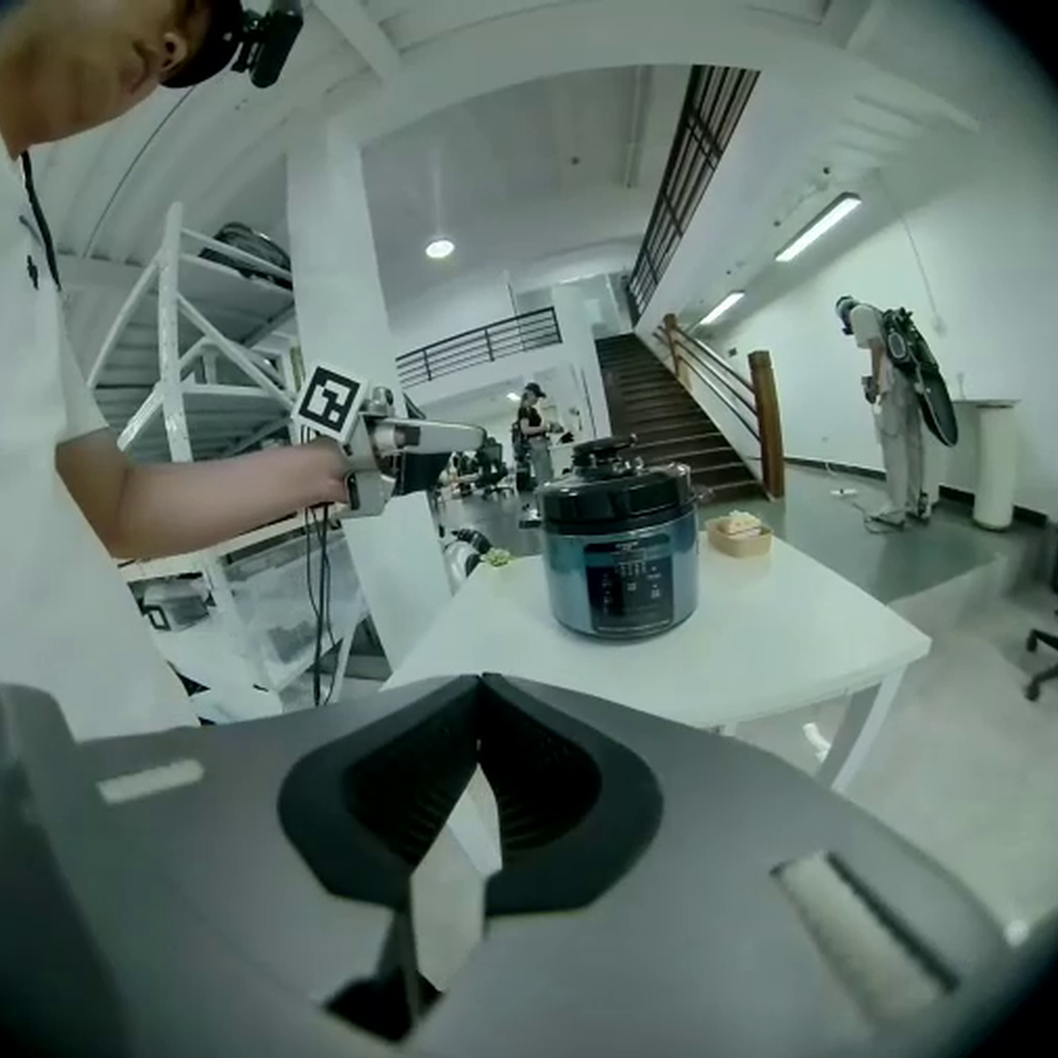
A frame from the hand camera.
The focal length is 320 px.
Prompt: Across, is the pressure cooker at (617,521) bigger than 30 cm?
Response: no

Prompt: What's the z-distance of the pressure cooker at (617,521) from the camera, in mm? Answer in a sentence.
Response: Along the camera's viewing axis, the pressure cooker at (617,521) is 379 mm out.

